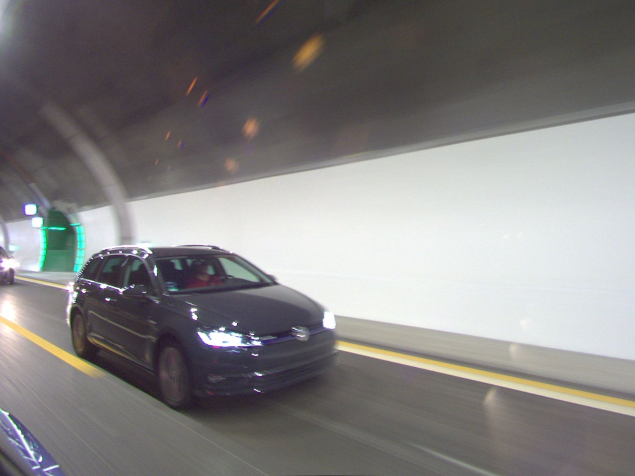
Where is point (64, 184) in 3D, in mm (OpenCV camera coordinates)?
(-11219, -2306, 18025)

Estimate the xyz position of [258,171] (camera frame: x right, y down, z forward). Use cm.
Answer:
(-140, -156, 962)

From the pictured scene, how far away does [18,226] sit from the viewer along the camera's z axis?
26.4 meters

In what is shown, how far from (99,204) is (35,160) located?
415 cm

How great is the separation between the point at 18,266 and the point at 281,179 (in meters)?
25.7

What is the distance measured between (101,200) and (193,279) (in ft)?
41.1

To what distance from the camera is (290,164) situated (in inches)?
345

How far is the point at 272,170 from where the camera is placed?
9.24m

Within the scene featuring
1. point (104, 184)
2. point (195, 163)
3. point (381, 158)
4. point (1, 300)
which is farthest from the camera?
point (104, 184)

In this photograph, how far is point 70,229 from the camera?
23.2 meters

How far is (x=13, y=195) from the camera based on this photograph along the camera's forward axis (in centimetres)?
2369

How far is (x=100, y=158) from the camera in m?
14.6

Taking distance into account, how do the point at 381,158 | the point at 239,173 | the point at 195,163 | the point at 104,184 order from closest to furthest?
the point at 381,158 → the point at 239,173 → the point at 195,163 → the point at 104,184

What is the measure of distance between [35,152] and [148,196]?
7.63m

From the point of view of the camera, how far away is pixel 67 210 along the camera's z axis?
1953 centimetres

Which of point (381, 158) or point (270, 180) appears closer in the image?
point (381, 158)

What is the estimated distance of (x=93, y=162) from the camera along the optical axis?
1492cm

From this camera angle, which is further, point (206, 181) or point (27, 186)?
point (27, 186)

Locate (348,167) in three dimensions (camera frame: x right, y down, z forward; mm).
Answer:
(626, -1358, 7800)

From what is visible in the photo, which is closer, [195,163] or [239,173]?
[239,173]

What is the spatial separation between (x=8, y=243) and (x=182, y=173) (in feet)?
82.2

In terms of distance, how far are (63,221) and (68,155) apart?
8.45 m

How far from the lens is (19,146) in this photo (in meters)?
17.7
